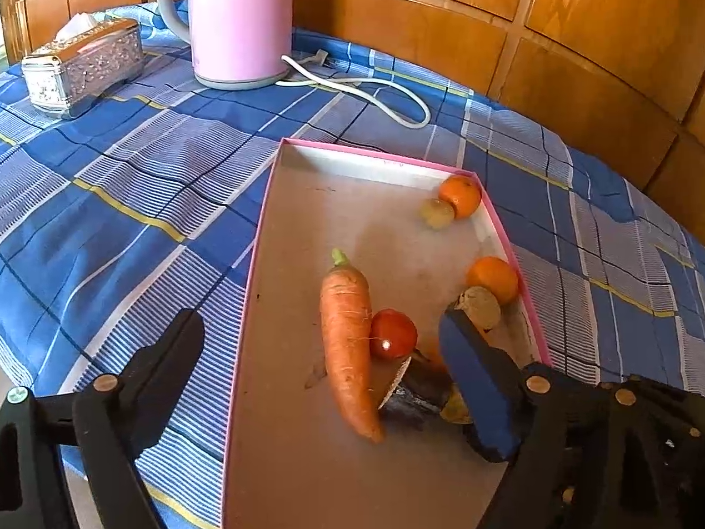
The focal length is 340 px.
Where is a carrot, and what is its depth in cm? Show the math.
Position in the image: (346, 310)
Endpoints: (324, 348), (369, 344)
Span in pixels = √((369 − 324)² + (348 − 344)²) = 45 px
True span ≈ 2.4 cm
Depth = focal length × true span / span in pixels = 340 × 2.4 / 45 = 18.1 cm
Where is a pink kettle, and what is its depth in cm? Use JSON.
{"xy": [238, 34], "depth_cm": 37.9}
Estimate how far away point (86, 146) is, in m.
0.314
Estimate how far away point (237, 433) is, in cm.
14.4
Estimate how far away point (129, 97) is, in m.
0.397
